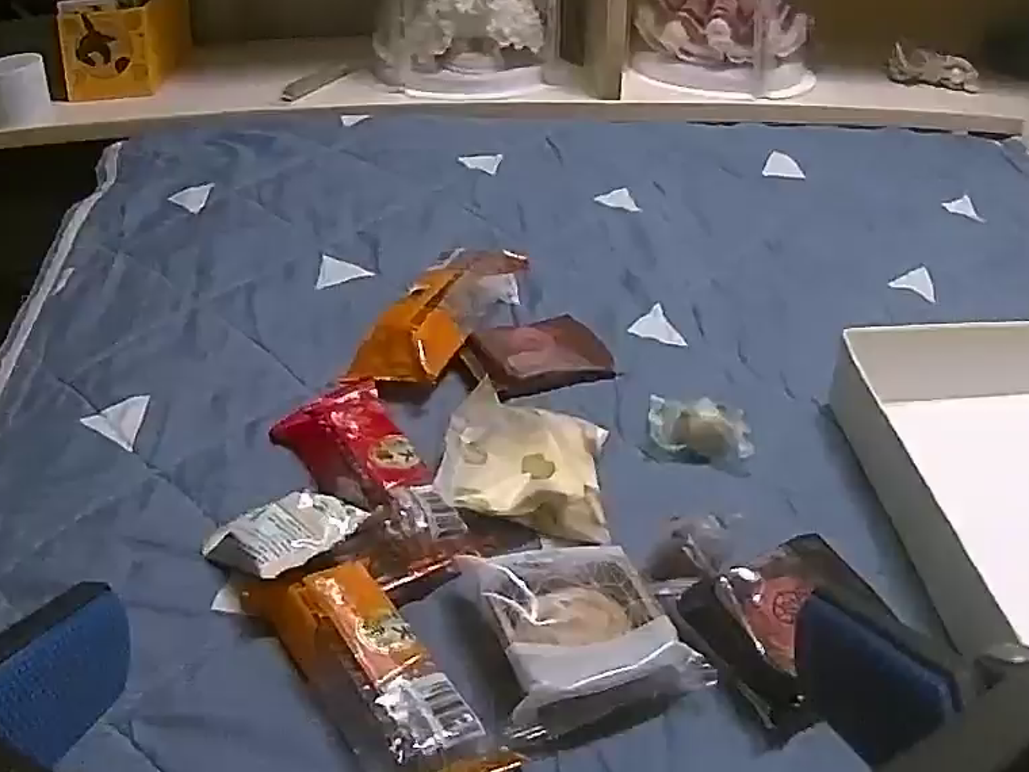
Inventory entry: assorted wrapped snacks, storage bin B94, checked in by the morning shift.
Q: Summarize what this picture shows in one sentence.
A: Several individually wrapped snacks lie on a blue cloth with white triangles, with a white box to the right and a shelf behind.
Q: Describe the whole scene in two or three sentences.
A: A blue cloth printed with white triangles is covered with a loose group of packaged snacks in orange, red, cream, brown and clear wrappers. An open white box sits at the right, and blue-padded gripper fingers reach in from the lower edges. Behind the cloth, a pale shelf holds a yellow box, a white cup and ornaments under clear covers.
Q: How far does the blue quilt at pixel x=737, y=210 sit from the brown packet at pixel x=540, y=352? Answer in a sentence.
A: A string stretched from the brown packet at pixel x=540, y=352 to the blue quilt at pixel x=737, y=210 would measure 9.8 in.
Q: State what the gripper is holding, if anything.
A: Nothing; its fingers are open.
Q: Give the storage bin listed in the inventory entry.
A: B94
